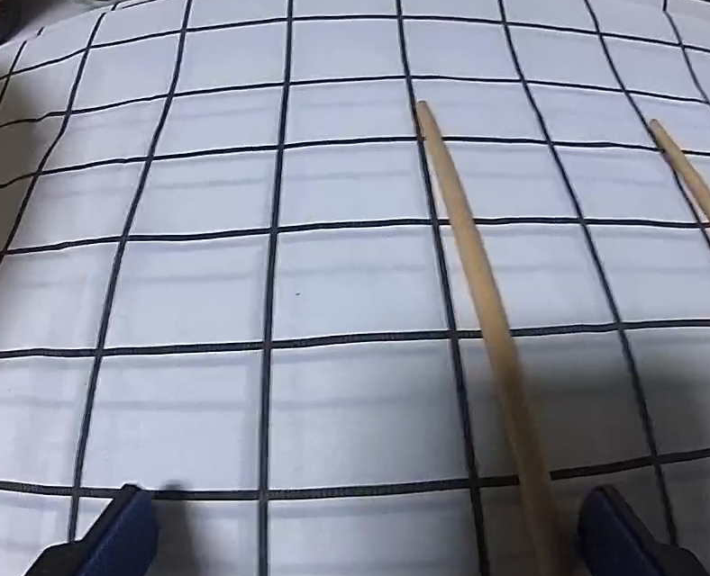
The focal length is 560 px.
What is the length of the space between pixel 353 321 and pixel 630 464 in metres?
0.080

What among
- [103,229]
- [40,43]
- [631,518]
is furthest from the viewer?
[40,43]

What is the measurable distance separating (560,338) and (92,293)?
0.134 metres

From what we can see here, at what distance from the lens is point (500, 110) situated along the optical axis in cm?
19.8

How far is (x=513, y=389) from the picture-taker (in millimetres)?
131

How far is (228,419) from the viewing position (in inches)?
5.07

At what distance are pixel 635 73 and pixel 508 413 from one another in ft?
0.600

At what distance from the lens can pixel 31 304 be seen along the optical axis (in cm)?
15.0

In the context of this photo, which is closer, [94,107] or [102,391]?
[102,391]

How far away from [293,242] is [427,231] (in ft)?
0.129

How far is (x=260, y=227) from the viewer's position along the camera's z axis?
165mm

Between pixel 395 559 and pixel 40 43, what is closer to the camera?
pixel 395 559

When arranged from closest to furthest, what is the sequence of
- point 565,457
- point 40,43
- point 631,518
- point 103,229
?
1. point 631,518
2. point 565,457
3. point 103,229
4. point 40,43

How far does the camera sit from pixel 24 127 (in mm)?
205

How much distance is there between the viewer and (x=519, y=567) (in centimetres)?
10.5

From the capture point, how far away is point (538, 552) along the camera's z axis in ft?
0.351

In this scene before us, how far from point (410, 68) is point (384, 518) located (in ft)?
0.568

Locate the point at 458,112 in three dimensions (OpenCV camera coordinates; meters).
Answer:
(0.038, -0.066, 0.197)

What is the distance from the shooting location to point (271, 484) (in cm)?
11.9

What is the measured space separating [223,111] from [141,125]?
0.109 feet

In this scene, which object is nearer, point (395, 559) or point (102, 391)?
point (395, 559)

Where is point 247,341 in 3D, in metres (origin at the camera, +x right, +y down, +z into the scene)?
(-0.028, 0.014, 0.142)

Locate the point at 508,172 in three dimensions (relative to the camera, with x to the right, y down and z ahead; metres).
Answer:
(0.051, -0.039, 0.178)
